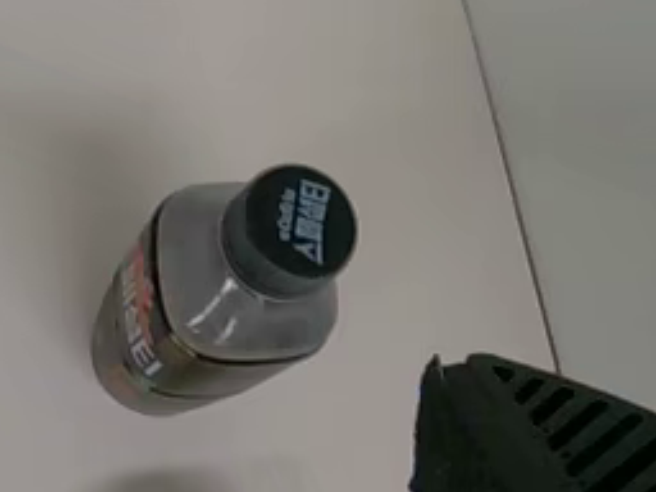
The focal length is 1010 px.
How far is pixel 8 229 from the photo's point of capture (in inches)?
17.53

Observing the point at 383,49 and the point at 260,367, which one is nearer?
the point at 260,367

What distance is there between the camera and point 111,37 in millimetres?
503

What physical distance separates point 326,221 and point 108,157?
19.2 cm

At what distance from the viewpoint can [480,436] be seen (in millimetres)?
100

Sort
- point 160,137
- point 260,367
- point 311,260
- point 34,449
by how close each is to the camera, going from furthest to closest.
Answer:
point 160,137 > point 34,449 > point 260,367 > point 311,260

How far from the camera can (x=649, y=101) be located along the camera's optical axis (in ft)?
1.631

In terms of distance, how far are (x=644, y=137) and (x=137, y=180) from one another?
236 millimetres

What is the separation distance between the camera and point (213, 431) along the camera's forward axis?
455mm

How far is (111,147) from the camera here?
0.482 m

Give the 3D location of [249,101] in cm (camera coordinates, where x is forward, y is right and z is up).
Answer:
(52.5, -4.1, 7.4)

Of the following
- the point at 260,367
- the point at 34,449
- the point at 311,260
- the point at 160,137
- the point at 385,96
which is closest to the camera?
the point at 311,260

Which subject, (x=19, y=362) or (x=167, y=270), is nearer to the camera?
(x=167, y=270)

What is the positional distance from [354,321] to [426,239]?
0.213ft

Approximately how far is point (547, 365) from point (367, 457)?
11.9 cm

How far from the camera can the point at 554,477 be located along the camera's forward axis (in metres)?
0.093

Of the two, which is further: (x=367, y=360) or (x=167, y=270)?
(x=367, y=360)

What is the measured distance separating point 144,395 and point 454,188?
9.03 inches

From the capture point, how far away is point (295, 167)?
0.324m

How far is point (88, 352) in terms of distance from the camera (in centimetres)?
44.1

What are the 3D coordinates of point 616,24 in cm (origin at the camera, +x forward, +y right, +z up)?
(51.5, 13.3, 10.4)

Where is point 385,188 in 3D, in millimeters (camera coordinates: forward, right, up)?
(541, 28, 29)

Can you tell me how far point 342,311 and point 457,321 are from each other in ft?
0.213
